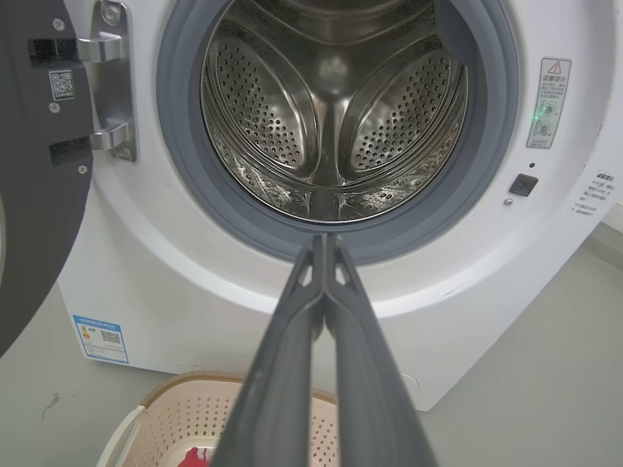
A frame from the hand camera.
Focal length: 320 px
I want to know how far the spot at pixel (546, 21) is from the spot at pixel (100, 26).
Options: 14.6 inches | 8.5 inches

14.6 inches

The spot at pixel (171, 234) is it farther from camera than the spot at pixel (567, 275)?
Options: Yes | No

No

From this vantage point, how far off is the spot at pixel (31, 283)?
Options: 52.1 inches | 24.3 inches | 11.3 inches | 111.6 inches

11.3 inches

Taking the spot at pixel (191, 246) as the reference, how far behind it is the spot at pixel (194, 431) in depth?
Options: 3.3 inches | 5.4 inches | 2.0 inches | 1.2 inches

3.3 inches

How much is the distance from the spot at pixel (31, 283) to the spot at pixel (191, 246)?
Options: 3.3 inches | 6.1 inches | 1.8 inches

6.1 inches

